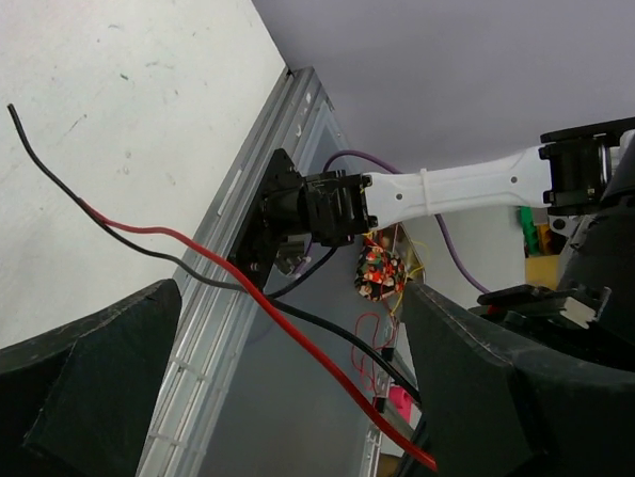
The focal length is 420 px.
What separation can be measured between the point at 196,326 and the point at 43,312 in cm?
16.1

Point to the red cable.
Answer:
(185, 239)

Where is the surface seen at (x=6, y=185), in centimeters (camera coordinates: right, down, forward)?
(-22.1, -3.8, 28.9)

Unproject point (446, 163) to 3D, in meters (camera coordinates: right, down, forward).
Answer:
(0.250, -0.145, 0.819)

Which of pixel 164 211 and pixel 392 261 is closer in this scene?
pixel 164 211

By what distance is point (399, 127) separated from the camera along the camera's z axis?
0.770 m

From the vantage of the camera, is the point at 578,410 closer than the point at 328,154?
Yes

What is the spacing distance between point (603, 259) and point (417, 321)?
0.087 meters

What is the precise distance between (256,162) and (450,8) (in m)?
0.342

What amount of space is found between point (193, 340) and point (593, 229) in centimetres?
37.2

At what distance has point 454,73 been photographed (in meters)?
0.659

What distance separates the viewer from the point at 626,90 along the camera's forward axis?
626 mm

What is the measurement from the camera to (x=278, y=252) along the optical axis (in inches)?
22.55

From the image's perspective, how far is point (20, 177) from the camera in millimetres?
298

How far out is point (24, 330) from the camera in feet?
0.952

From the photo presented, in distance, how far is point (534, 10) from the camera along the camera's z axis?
0.561m

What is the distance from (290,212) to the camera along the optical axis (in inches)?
20.31

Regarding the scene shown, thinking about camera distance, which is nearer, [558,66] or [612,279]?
[612,279]
